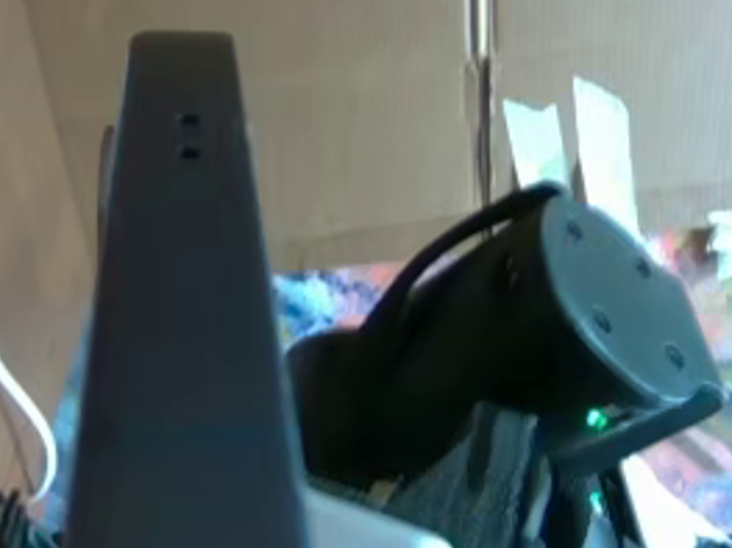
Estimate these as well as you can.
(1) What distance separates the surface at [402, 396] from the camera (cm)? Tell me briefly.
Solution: The estimated depth of the surface at [402, 396] from the camera is 25 centimetres.
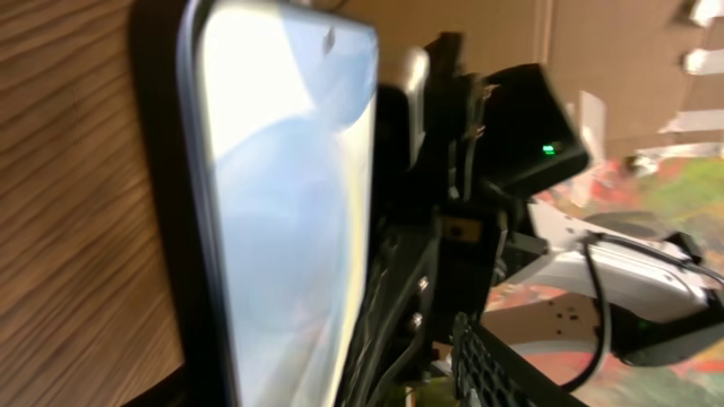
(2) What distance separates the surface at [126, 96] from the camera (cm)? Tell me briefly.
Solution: The estimated depth of the surface at [126, 96] from the camera is 23 centimetres.
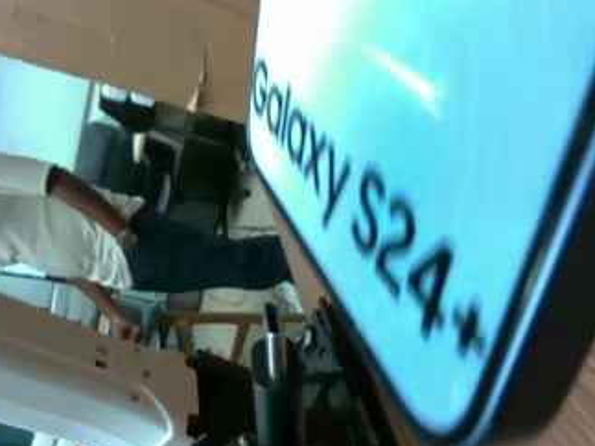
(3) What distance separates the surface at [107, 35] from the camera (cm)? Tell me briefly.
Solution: The estimated depth of the surface at [107, 35] from the camera is 77 centimetres.
